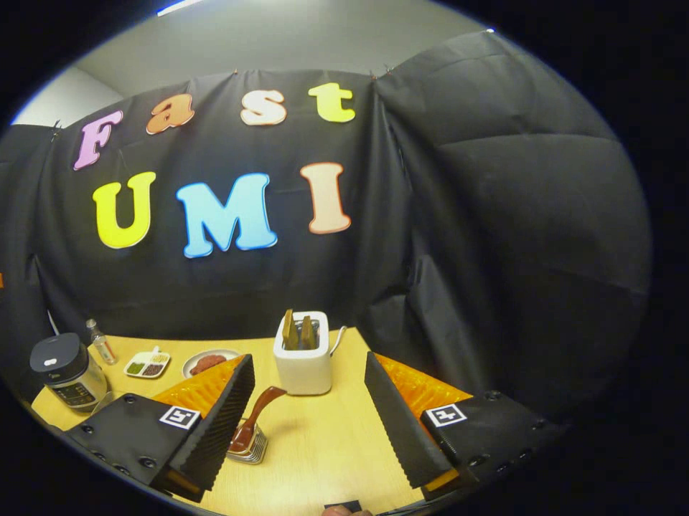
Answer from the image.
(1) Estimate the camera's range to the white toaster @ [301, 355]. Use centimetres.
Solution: About 42.0 centimetres.
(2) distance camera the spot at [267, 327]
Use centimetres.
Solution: About 81.1 centimetres.
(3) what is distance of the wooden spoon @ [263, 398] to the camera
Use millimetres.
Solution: About 284 millimetres.
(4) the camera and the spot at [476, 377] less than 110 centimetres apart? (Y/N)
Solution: Y.
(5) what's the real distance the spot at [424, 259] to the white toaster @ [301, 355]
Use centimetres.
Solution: About 64.3 centimetres.
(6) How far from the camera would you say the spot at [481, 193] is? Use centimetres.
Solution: About 57.1 centimetres.
